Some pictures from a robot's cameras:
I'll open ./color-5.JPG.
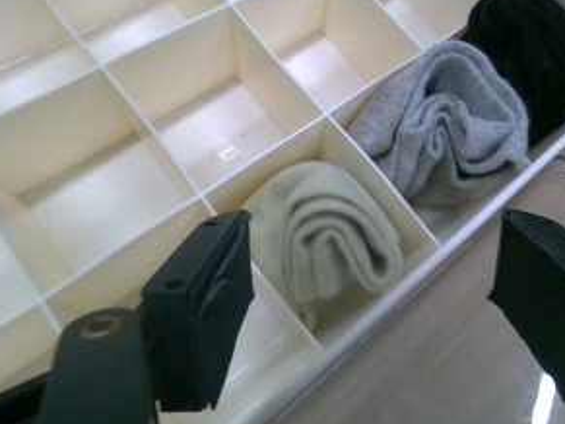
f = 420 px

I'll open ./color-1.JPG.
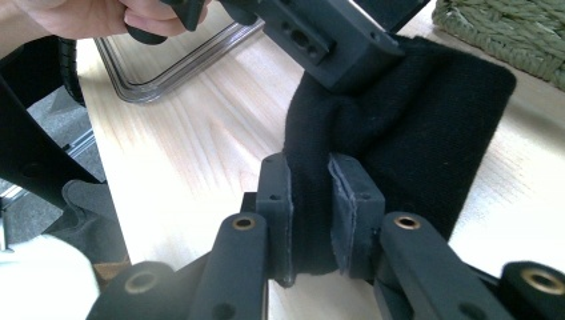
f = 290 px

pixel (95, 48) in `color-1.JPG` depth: 250 millimetres.
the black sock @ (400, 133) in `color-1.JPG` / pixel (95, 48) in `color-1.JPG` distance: 271 millimetres.
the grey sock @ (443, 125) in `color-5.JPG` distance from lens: 152 millimetres.
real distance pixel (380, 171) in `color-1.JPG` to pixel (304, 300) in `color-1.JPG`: 61 millimetres.
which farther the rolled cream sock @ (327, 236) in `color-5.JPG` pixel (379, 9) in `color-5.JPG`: Pixel (379, 9) in `color-5.JPG`.
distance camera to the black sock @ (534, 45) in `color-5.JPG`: 154 millimetres.
